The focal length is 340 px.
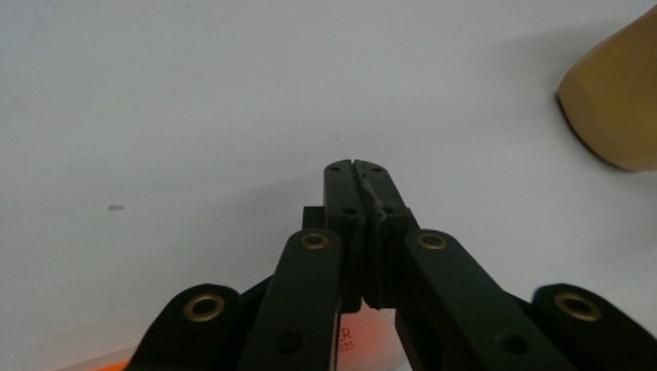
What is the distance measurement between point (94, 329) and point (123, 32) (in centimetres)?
13.2

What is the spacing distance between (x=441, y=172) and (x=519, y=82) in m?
0.080

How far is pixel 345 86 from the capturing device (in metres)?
0.167

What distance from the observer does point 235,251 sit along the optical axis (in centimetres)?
12.7

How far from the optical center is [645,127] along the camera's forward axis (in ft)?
0.478

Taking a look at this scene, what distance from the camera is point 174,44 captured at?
0.532ft

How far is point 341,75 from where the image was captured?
0.555 feet

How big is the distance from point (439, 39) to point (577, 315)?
16.9 cm

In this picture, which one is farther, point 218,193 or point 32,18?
point 32,18

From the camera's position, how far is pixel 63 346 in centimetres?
10.7

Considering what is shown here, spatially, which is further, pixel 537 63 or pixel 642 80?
pixel 537 63

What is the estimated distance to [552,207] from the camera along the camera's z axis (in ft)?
0.509

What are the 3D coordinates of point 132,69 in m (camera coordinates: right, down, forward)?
(-0.089, -0.052, 0.153)

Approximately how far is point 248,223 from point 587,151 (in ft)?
0.561

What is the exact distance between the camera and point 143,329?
0.369 feet

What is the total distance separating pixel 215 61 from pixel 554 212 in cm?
17.2

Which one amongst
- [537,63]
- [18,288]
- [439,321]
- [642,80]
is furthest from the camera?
[537,63]

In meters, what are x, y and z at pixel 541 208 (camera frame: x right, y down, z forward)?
(0.097, 0.011, 0.154)

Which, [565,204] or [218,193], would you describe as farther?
[565,204]

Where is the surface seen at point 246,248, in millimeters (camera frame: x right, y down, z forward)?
(-31, 24, 128)

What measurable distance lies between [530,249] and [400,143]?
7.2 cm

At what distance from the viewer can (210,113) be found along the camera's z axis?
0.150 metres

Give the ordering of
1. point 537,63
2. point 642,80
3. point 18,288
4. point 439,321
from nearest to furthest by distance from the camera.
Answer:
point 439,321, point 18,288, point 642,80, point 537,63
